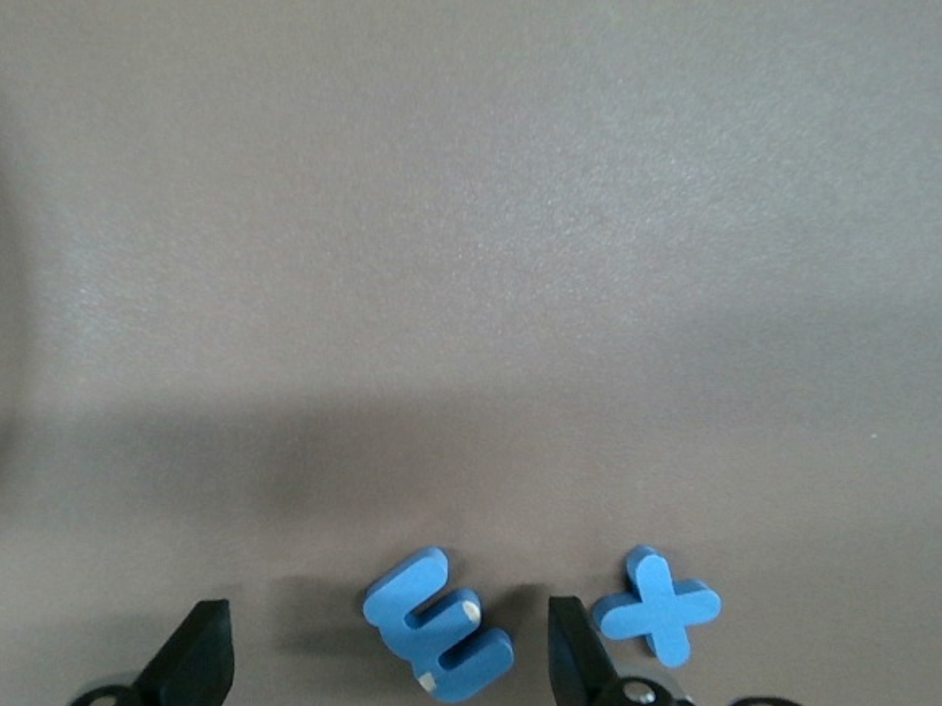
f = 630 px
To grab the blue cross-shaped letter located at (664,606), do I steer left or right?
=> right
